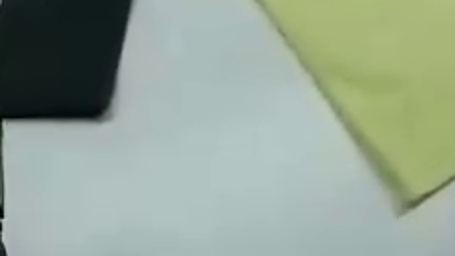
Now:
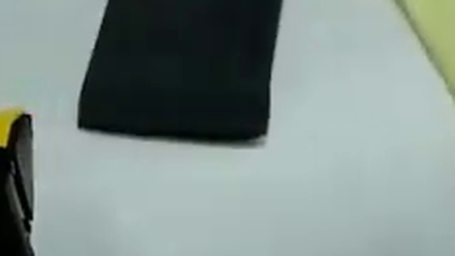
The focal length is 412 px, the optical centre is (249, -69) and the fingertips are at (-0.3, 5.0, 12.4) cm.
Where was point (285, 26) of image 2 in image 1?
[134, 28]
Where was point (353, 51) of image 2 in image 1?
[200, 37]
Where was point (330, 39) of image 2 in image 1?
[178, 29]
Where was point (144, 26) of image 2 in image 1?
[19, 43]
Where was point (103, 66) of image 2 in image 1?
out of view
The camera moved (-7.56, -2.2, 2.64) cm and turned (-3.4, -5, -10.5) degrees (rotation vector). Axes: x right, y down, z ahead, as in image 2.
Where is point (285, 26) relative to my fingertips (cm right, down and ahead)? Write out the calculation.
Match in image 1: (134, 28)
Lens distortion: small
Without the rotation = (134, 28) rotated by (3.4, 5, 10.5) degrees = (160, -18)
Shift in x = 160 - 285 = -125 px
Pixels from centre = 160 - 249 = -89 px
Depth = (focal length * move right - pixels from centre * move ahead) / shift = (412 * (-7.56) - (-89) * 2.64) / (-125) = (-3114.72 - (-234.96)) / (-125) = -2879.76 / (-125) = 23.0 cm
Right of the camera = (x - centre x) * depth / focal length = (285 - 249) * 23.0 / 412 = 2.0 cm
Down from the camera = (y - centre y) * depth / focal length = (26 - (-69)) * 23.0 / 412 = 5.3 cm
Offset = (right, down, depth) - fingertips = (2.0, 5.3, 23.0) - (-0.3, 5.0, 12.4) = (2.3, 0.3, 10.6) cm
Between the fingers? no
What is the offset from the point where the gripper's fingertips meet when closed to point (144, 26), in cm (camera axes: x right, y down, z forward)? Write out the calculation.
Match in image 1: (19, 43)
Lens distortion: too large to triangulate
Estimated depth ≈ 20.8 cm
Right of the camera ≈ -5.5 cm
Down from the camera ≈ 5.0 cm
Offset = (right, down, depth) - fingertips = (-5.5, 5.0, 20.8) - (-0.3, 5.0, 12.4) = (-5.2, 0.0, 8.4) cm
Between the fingers? no
